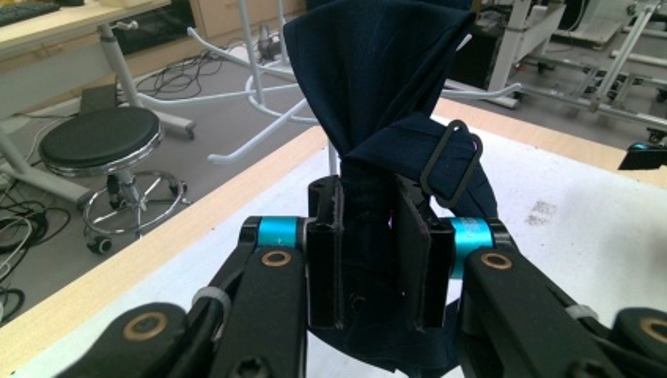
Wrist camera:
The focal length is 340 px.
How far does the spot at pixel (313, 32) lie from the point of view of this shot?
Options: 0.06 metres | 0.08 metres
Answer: 0.08 metres
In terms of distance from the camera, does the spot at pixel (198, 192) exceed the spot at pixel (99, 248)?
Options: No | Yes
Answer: Yes
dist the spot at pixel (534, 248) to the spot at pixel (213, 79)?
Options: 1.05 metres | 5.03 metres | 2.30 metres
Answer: 2.30 metres
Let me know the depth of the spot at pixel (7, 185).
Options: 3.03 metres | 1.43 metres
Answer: 1.43 metres
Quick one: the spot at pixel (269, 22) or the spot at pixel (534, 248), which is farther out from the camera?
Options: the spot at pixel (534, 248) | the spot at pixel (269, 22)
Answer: the spot at pixel (269, 22)
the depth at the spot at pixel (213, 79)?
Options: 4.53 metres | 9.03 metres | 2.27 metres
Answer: 2.27 metres
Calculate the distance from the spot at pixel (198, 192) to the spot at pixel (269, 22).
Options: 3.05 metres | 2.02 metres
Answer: 2.02 metres
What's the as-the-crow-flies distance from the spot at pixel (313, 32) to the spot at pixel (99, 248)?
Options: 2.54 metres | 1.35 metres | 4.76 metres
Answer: 1.35 metres
